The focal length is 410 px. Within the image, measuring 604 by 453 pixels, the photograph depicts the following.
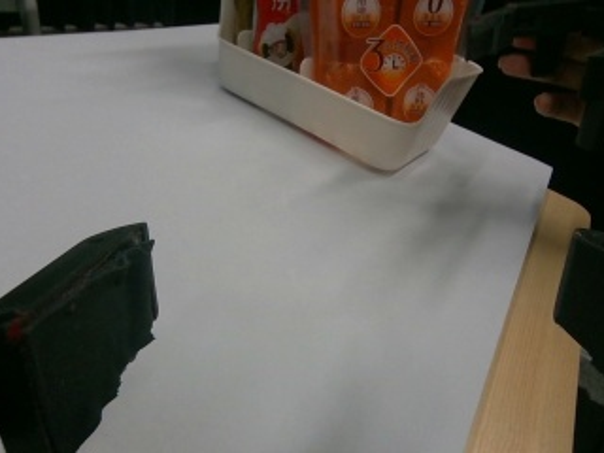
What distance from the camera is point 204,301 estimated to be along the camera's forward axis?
8.37 inches

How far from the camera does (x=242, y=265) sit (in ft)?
0.783

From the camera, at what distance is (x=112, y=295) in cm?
7.2

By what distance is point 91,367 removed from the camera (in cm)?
6.8

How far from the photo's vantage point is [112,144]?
30.3 centimetres

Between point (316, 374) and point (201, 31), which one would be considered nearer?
point (316, 374)

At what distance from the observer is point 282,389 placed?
18.4cm

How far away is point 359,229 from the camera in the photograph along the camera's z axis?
0.293 m

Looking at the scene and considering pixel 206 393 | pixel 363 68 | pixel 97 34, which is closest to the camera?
pixel 206 393

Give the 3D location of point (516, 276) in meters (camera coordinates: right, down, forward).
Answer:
(0.157, 0.037, 0.294)

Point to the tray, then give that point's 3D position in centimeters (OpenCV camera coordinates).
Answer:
[342, 114], at (3.5, -9.5, 34.7)

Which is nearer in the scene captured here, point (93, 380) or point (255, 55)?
point (93, 380)

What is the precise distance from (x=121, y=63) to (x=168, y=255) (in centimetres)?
28.1

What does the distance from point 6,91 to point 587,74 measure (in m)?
0.396

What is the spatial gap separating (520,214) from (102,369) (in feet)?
1.263

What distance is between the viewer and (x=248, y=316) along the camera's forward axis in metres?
0.212

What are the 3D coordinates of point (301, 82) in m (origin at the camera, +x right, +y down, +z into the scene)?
(-0.001, -0.125, 0.356)

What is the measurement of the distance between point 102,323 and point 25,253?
0.575 feet
